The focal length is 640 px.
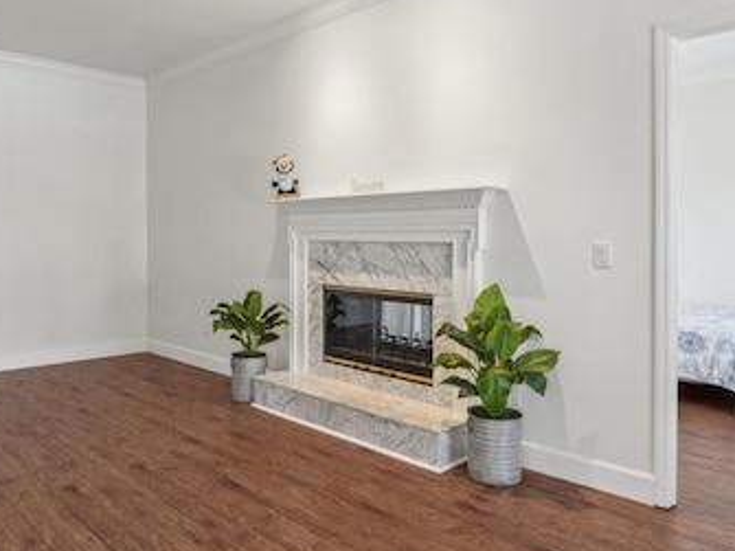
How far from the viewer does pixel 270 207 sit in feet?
16.2

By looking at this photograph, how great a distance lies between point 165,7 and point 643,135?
10.4 ft

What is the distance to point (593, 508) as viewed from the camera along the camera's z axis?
9.94 ft

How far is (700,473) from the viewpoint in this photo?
3547mm

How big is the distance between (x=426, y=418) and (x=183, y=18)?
3.28 metres

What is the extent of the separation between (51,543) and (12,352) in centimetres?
347

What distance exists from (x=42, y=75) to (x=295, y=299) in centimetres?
325

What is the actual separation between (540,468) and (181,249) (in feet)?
12.3

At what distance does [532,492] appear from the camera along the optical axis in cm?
317

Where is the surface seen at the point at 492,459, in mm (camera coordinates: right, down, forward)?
(572, 869, 3203)

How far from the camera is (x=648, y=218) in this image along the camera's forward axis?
3.04m

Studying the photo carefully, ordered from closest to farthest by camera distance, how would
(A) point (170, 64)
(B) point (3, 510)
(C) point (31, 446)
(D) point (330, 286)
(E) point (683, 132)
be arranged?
1. (B) point (3, 510)
2. (C) point (31, 446)
3. (D) point (330, 286)
4. (A) point (170, 64)
5. (E) point (683, 132)

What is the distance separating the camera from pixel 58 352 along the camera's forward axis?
5610 mm

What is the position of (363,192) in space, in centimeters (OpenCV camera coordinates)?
(-5, -55, 415)

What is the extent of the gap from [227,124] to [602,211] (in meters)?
3.25

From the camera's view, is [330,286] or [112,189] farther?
[112,189]

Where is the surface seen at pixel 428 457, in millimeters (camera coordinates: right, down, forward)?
(292, 925, 3401)

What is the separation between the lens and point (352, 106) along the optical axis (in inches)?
168

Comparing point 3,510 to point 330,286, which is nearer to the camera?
point 3,510

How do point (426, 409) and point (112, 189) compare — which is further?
point (112, 189)

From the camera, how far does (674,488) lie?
10.2 ft

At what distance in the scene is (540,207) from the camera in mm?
3367

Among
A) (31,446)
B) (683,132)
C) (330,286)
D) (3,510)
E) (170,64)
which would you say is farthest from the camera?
(683,132)
